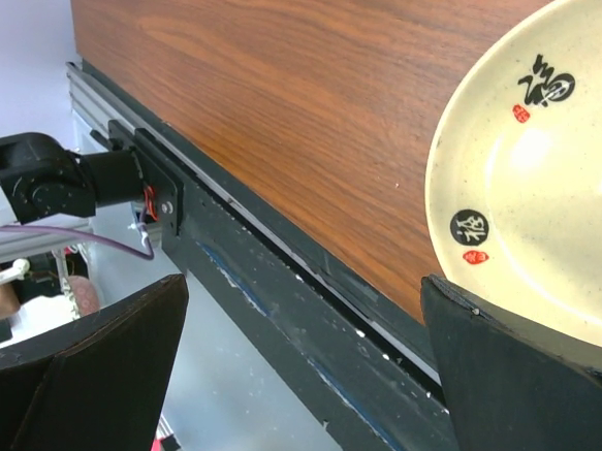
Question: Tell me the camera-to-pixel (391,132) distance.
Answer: 22.2 cm

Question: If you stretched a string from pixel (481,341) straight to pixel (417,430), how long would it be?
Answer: 19.3 cm

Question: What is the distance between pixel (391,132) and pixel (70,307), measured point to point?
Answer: 83.4 cm

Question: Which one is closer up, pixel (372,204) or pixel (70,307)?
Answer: Pixel (372,204)

